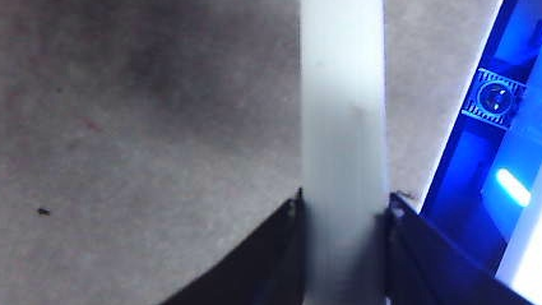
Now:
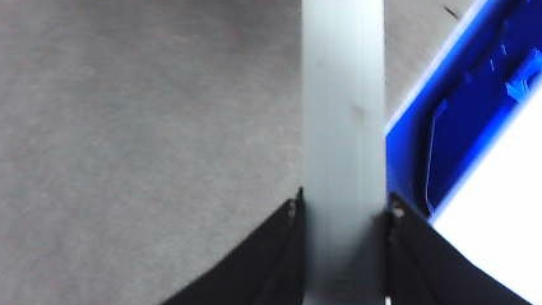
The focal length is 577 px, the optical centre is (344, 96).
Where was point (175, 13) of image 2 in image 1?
[80, 281]
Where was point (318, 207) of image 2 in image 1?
moved
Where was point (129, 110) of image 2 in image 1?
out of view
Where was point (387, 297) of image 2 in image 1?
moved
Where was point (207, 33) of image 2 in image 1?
[125, 294]
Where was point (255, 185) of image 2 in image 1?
out of view
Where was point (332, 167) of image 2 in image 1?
moved
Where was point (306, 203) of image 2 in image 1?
on the gripper
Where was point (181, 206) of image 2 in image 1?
out of view
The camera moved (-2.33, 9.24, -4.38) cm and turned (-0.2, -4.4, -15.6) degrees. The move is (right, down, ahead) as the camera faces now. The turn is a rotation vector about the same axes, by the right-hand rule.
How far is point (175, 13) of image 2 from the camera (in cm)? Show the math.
Match in image 1: (80, 281)
Lens distortion: small
With the camera's turn undone = (80, 281) rotated by (0.2, 4.4, 15.6) degrees = (94, 203)
Parallax in y = 203 - 13 = 190 px
Pixels from centre = 203 - 96 = 107 px
Depth = (focal length * move down - pixels from centre * move ahead) / parallax = (577 * 9.24 - 107 * (-4.38)) / 190 = (5331.48 - (-468.66)) / 190 = 5800.14 / 190 = 30.5 cm
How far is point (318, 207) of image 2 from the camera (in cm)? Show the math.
Match in image 1: it moved, so can't triangulate
Depth by eye: about 11.6 cm
